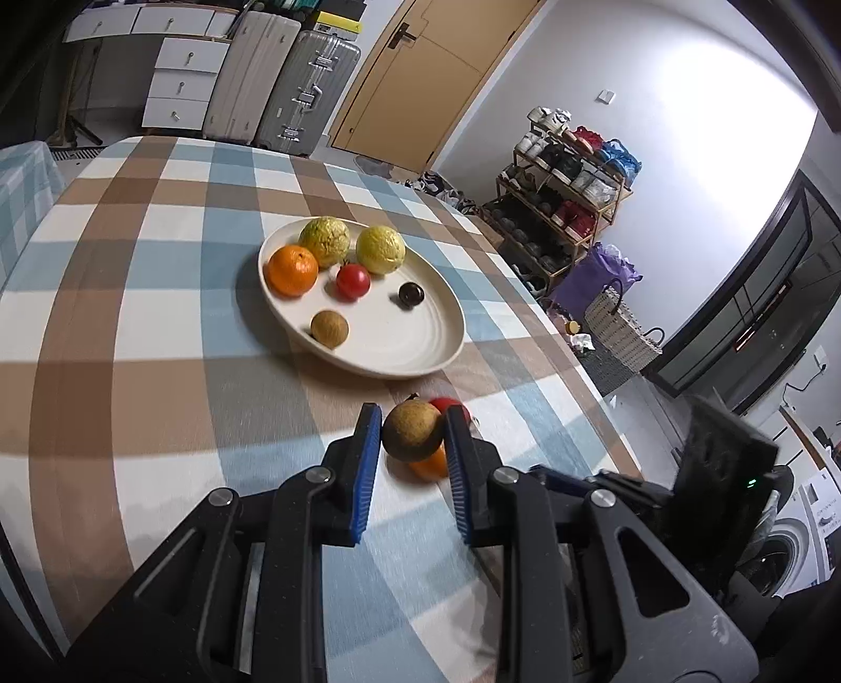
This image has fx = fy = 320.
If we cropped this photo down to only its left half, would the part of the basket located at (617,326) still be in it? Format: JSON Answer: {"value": "no"}
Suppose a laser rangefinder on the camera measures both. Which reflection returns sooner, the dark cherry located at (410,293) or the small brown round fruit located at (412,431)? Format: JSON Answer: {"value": "the small brown round fruit"}
